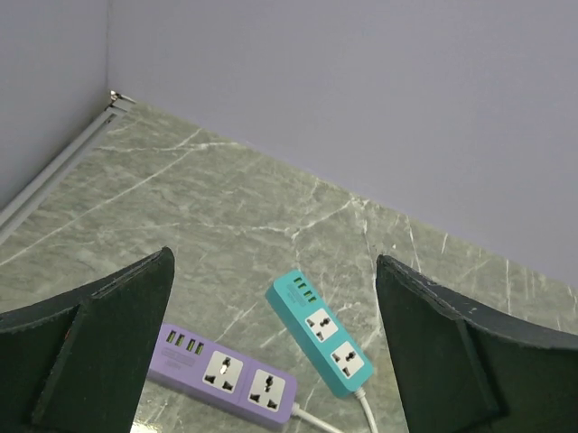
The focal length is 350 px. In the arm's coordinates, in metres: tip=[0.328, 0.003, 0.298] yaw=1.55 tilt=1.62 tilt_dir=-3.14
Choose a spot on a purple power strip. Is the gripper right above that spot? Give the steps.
Purple power strip: at (191, 364)
Going straight down, the gripper lands at: (173, 416)
Gap right in the image ≈ 0.005 m
Gap up in the image ≈ 0.041 m
Image right, in the arm's axes = (cos(yaw), sin(yaw)) = (cos(1.55), sin(1.55)) = (0.021, 1.000)
Image up, in the arm's axes = (-sin(yaw), cos(yaw)) = (-1.000, 0.021)
Move = gap right · image right + gap up · image up = 0.005 · (0.021, 1.000) + 0.041 · (-1.000, 0.021) = (-0.041, 0.006) m
Target = tip + move = (0.328, 0.003) + (-0.041, 0.006) = (0.287, 0.009) m
Length of the move = √((-0.041)² + 0.006²) = 0.041 m
Lined up (within 0.02 m)? 0.041 ≥ 0.02, so no
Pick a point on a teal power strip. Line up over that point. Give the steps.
Teal power strip: at (328, 345)
Going straight down, the gripper lands at: (173, 416)
Gap right in the image ≈ 0.158 m
Gap up in the image ≈ 0.087 m
Image right, in the arm's axes = (cos(yaw), sin(yaw)) = (cos(1.55), sin(1.55)) = (0.021, 1.000)
Image up, in the arm's axes = (-sin(yaw), cos(yaw)) = (-1.000, 0.021)
Move = gap right · image right + gap up · image up = 0.158 · (0.021, 1.000) + 0.087 · (-1.000, 0.021) = (-0.084, 0.160) m
Target = tip + move = (0.328, 0.003) + (-0.084, 0.160) = (0.244, 0.163) m
Length of the move = √((-0.084)² + 0.160²) = 0.181 m
Lined up already (within 0.02 m)? 0.181 ≥ 0.02, so no
